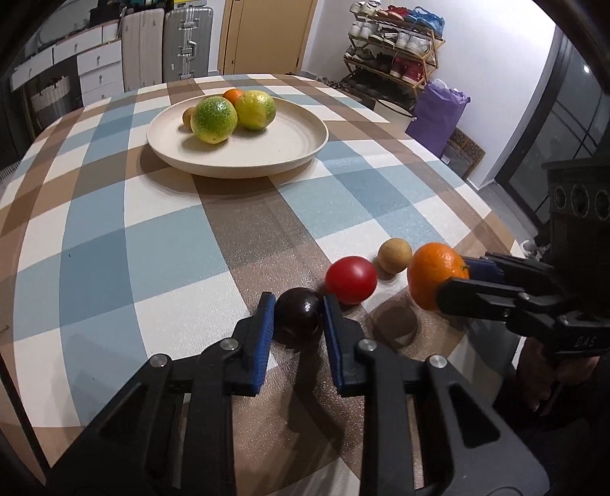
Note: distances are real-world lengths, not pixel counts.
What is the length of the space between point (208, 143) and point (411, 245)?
22.5 cm

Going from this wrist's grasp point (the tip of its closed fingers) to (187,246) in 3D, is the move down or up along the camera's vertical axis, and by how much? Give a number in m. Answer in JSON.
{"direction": "up", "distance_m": 0.030}

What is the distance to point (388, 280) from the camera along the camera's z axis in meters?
0.161

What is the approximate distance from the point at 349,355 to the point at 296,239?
0.337 feet

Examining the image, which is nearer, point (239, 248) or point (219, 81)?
point (239, 248)

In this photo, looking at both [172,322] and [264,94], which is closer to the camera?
[172,322]

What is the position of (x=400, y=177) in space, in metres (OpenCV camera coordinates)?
(0.124, -0.076, 0.263)

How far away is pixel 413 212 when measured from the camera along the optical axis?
222mm

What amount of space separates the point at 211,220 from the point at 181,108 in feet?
0.616

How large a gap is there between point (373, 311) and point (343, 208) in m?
0.094

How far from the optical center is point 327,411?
0.323 ft

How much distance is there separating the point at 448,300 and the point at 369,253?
84 mm

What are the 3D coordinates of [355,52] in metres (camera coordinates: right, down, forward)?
(0.422, -1.379, 1.294)

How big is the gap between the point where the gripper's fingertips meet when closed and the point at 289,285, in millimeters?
16

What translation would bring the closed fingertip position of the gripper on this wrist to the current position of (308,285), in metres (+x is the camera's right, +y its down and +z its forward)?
(0.006, -0.005, 0.016)

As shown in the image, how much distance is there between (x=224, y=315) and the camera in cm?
12.3

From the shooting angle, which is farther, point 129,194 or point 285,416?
point 129,194

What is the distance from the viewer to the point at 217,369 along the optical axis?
6.4 cm

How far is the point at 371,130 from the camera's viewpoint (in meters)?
0.346

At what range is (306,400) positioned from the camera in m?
0.101

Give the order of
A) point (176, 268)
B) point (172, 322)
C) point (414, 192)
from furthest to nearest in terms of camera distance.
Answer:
point (414, 192) > point (176, 268) > point (172, 322)

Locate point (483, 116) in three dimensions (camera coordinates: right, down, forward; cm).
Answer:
(114.2, -75.6, 95.9)

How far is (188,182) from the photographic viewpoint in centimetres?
18.3

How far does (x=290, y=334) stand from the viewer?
115mm

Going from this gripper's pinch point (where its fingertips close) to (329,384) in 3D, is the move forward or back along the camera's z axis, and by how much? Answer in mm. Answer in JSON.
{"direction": "back", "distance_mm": 22}

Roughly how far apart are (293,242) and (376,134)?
0.275 meters

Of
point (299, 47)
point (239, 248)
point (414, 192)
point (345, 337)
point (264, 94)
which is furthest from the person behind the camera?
point (299, 47)
